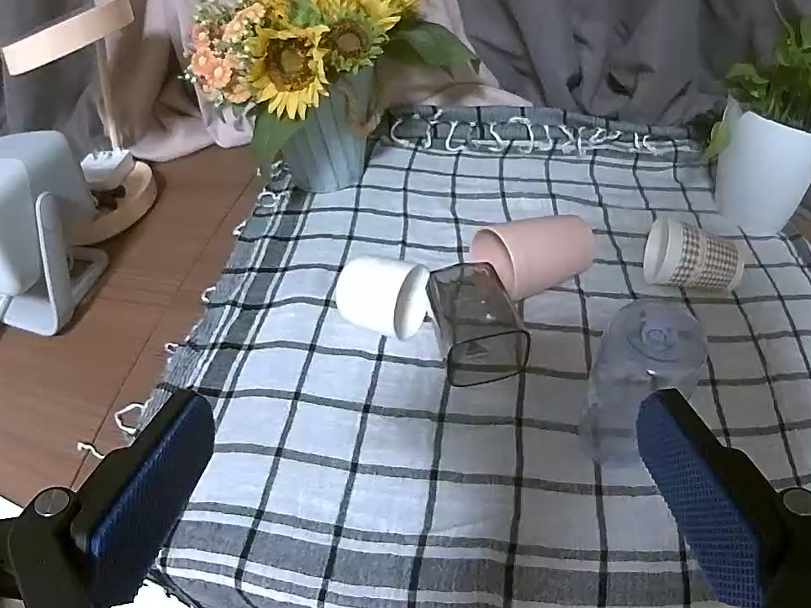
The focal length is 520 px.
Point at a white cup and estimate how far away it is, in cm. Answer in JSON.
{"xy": [381, 297], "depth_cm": 41.4}
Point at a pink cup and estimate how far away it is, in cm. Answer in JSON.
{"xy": [537, 253], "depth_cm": 44.6}
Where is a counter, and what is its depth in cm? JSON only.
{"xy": [12, 416], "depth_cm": 36.8}
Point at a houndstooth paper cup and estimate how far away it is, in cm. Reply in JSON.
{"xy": [692, 257], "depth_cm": 44.8}
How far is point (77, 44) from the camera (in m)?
0.448
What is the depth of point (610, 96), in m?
0.679
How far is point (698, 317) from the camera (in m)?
0.454
